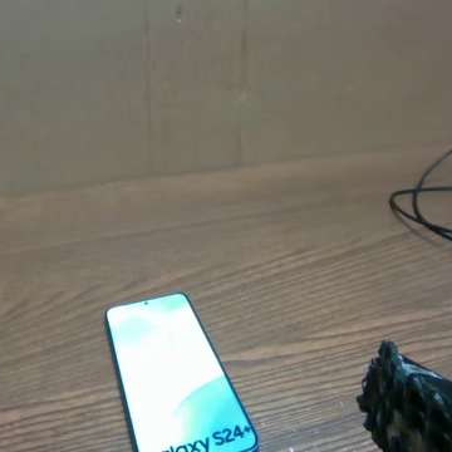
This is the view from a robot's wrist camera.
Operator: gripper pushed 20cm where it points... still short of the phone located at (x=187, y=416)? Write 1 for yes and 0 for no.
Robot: 0
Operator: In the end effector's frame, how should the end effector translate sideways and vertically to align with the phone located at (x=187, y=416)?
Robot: 0.4cm to the right; 15.6cm down
